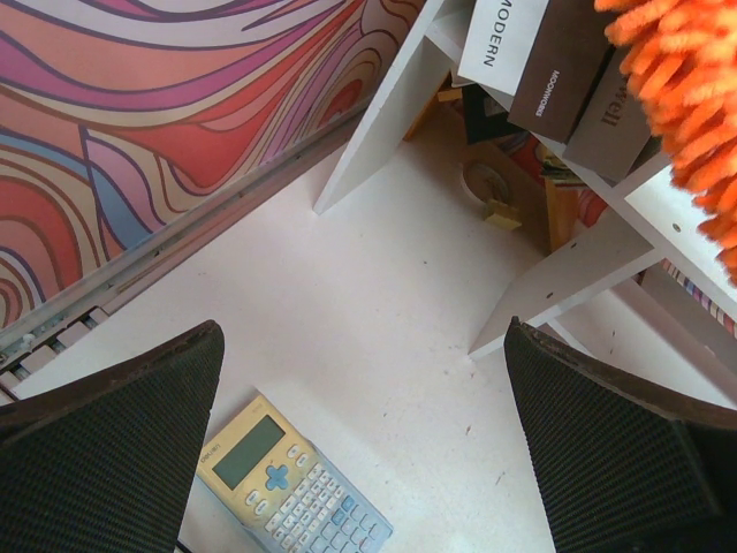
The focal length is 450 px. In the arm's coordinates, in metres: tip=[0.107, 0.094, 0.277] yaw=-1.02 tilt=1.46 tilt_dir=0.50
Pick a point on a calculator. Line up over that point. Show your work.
Calculator: pixel (280, 486)
Spot straight below the gripper: (223, 462)
Error right in the picture: about 0.046 m
Error up in the picture: about -0.014 m
Picture right, in the arm's axes = (cos(yaw), sin(yaw)) = (cos(-1.02), sin(-1.02)) = (0.523, -0.852)
Picture up, in the arm's axes = (-sin(yaw), cos(yaw)) = (0.852, 0.523)
Move = error right * picture right + error up * picture up = 0.046 * (0.523, -0.852) + (-0.014) * (0.852, 0.523) = (0.012, -0.047) m
New position = tip + move = (0.107, 0.094) + (0.012, -0.047) = (0.119, 0.047) m
Length of the move = sqrt(0.012^2 + (-0.047)^2) = 0.049 m
Lined up before the move (within 0.02 m)? 0.049 >= 0.02, so no
